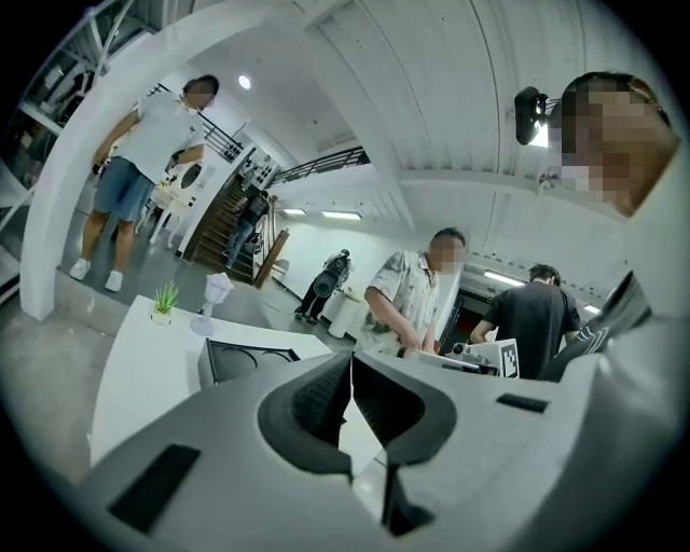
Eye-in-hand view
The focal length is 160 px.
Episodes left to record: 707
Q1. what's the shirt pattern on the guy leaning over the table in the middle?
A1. It's a light shirt with a darker leaf-like print.

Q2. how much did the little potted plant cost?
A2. Can't tell from a photo.

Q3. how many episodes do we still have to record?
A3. There are 707 episodes left to record.

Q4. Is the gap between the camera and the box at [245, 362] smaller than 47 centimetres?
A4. Yes.

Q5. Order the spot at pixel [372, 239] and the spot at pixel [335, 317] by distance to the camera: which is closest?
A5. The spot at pixel [335, 317].

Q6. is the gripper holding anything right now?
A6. No, nothing appears to be held between the jaws.

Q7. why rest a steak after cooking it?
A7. Resting lets the juices settle so less runs out when you cut it.

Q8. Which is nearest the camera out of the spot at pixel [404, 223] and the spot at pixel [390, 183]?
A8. The spot at pixel [390, 183].

